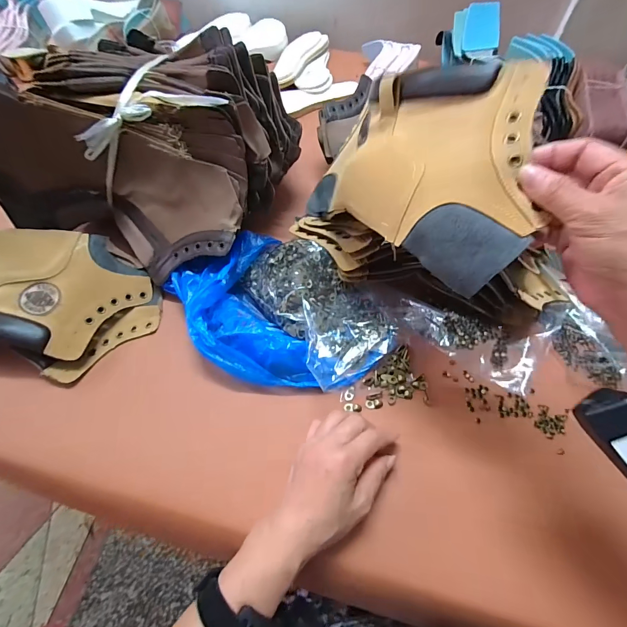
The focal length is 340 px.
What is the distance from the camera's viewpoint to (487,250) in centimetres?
23.3

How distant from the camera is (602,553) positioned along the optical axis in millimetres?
292

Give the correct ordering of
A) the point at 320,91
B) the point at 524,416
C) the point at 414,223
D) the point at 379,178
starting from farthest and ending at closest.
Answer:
the point at 320,91
the point at 524,416
the point at 379,178
the point at 414,223

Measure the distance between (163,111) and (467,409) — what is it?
1.523 ft

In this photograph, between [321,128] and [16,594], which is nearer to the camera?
[321,128]

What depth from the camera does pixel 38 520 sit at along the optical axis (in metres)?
1.088

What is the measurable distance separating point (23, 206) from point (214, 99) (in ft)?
0.889

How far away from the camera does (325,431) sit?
0.313m

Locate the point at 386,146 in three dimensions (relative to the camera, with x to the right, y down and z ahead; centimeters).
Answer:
(6.4, -14.7, 30.0)

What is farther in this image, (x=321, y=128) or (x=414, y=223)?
(x=321, y=128)

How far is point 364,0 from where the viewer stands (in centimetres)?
76.3

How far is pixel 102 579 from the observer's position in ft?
3.129

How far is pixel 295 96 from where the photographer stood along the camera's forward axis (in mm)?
678

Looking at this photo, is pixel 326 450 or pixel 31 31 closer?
pixel 326 450

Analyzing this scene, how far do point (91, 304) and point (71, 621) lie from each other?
1.005 m

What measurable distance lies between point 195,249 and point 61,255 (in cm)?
16.0

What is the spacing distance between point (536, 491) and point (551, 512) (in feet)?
0.059

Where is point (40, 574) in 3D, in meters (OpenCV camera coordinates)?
(-0.744, 0.714, 0.965)

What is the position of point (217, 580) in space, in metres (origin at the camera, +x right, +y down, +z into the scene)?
(-0.074, 0.206, 0.270)

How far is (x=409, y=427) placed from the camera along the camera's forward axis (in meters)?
0.354

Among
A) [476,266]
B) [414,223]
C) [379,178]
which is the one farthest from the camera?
[379,178]

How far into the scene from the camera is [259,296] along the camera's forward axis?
42.1 cm

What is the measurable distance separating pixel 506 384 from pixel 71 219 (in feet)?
1.996
